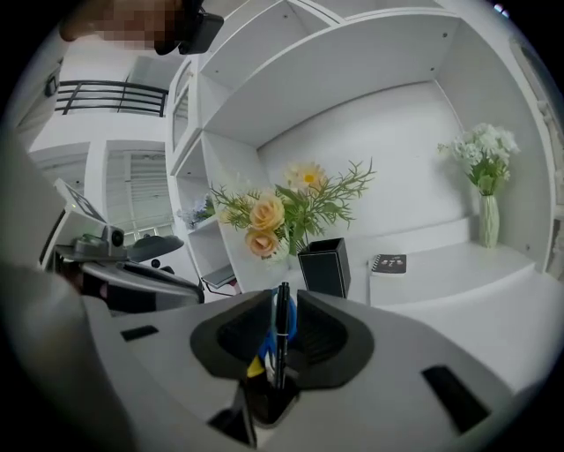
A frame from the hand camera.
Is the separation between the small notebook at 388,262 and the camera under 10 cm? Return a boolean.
False
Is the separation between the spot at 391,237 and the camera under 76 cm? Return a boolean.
True
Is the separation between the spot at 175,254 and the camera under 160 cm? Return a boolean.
True
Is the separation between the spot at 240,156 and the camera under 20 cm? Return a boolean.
False
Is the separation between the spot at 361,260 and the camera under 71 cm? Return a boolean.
True
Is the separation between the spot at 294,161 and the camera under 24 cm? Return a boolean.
False
